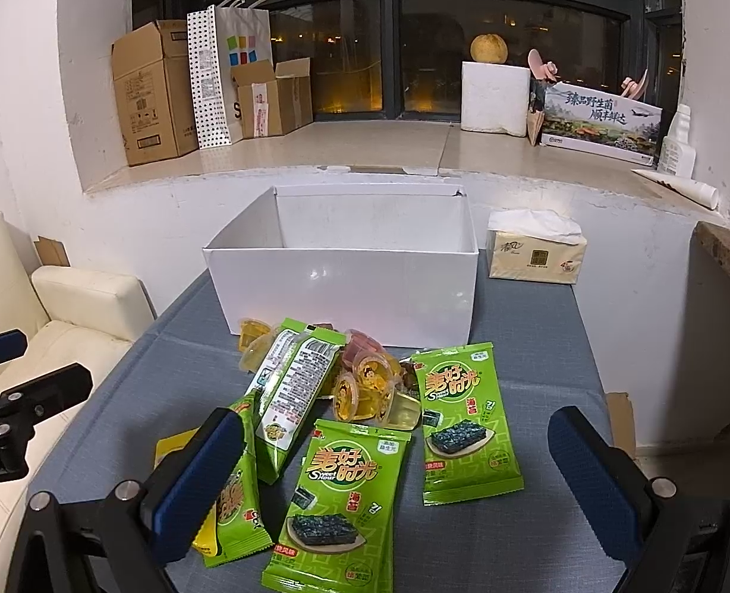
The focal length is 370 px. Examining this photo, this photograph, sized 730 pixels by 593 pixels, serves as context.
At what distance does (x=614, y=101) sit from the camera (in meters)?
0.588

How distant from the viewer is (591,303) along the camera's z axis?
1.870ft

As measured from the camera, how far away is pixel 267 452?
278mm

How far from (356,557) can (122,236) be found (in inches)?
35.91

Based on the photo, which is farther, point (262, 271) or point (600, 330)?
point (600, 330)

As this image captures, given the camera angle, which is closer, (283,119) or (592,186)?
(592,186)

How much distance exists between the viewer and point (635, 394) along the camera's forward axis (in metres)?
0.657

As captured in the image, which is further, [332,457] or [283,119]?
[283,119]

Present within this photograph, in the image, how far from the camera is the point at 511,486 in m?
0.238

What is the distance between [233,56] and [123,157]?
433 millimetres

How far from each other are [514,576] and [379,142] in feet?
2.433

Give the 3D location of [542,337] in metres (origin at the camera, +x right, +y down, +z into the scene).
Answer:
(0.207, 0.048, 0.390)

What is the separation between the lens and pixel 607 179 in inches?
20.32

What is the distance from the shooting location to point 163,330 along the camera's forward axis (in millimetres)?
448

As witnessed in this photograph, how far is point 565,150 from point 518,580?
803 millimetres

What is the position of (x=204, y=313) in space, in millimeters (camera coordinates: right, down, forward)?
(-223, 22, 474)

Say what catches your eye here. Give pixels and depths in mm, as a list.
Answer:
- empty white box (340,276): 355 mm
- tissue pack (537,252): 454 mm
- grey-blue table (519,549): 205 mm

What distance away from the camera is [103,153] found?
2.550 feet
